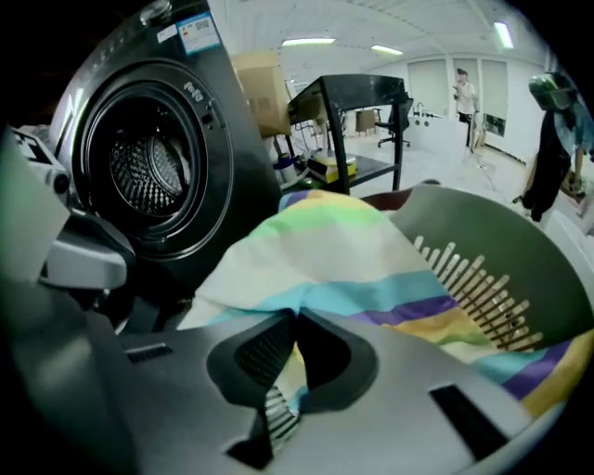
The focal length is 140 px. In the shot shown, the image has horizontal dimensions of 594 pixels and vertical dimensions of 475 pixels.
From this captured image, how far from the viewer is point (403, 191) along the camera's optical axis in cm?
12.0

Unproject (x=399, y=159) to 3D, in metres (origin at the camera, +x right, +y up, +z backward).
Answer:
(0.623, 0.497, -0.689)

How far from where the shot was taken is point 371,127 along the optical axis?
8.961 feet

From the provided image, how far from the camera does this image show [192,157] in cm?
22.9

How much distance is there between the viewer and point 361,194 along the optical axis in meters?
1.183

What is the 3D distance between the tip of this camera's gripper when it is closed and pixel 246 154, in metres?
0.295

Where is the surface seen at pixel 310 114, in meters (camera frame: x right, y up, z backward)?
(0.073, 0.823, -0.742)

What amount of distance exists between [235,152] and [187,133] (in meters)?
0.114

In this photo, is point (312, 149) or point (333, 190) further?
point (312, 149)

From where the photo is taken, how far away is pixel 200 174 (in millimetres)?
255

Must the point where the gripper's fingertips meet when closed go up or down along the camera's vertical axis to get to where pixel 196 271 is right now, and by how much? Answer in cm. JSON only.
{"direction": "down", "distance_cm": 5.1}

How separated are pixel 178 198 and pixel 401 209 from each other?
0.432m

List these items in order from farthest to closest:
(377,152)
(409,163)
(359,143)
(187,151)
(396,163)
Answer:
(359,143) → (377,152) → (409,163) → (396,163) → (187,151)

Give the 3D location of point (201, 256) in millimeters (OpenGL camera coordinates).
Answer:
(-287, -52, -361)

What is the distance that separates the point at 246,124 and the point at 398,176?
965mm

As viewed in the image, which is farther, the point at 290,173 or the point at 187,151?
the point at 290,173

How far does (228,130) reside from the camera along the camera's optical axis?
0.713 ft

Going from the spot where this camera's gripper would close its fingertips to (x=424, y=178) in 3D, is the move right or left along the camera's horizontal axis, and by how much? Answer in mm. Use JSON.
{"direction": "right", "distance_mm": 1348}

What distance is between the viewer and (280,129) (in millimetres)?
740

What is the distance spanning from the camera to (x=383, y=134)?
2.302 metres

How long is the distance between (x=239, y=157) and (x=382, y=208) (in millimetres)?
283

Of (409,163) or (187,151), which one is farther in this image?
(409,163)

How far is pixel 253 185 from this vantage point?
11.93 inches

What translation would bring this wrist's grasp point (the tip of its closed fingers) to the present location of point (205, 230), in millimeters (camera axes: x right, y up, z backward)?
(-241, 75, -223)

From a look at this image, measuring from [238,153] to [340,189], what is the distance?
60.3 centimetres

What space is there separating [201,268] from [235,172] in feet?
1.024

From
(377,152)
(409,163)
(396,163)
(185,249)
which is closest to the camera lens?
(185,249)
